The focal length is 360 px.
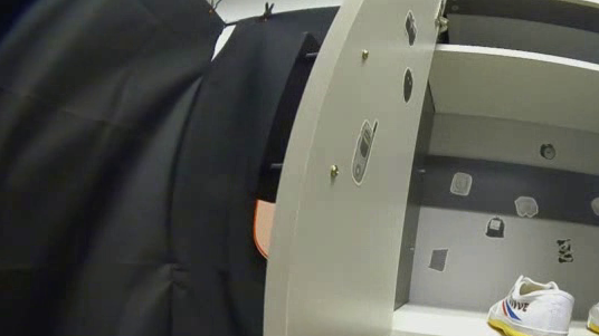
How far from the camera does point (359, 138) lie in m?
0.249

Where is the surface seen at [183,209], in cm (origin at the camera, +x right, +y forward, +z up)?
(-31.7, 93.2, -10.0)

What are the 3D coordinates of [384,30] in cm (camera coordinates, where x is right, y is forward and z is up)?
(5.5, 27.1, 12.9)

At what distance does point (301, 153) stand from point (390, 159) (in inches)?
6.51

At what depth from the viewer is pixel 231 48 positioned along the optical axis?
3.850 ft

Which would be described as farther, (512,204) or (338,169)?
(512,204)

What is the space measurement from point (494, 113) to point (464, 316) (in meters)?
0.455

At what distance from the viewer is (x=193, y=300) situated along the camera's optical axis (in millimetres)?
883

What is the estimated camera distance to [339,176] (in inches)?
8.75

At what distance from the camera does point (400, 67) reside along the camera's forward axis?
324 mm

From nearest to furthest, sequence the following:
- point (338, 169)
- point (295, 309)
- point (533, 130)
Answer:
point (295, 309) < point (338, 169) < point (533, 130)

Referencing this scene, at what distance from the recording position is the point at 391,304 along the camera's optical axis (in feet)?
1.194

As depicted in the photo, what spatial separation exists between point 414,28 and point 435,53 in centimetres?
17.1

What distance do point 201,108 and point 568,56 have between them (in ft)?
3.080

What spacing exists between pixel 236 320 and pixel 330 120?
886 mm

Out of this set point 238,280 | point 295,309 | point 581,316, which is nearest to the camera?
point 295,309

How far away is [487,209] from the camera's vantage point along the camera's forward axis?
0.607 metres

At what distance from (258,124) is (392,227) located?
2.470 feet

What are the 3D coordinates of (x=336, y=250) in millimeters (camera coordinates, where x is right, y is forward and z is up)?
(23, 222, -59)

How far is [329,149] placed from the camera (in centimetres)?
20.6

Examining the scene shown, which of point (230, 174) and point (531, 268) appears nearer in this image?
point (531, 268)

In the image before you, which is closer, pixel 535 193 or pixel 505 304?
pixel 505 304

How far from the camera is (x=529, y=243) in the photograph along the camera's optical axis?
55.0cm
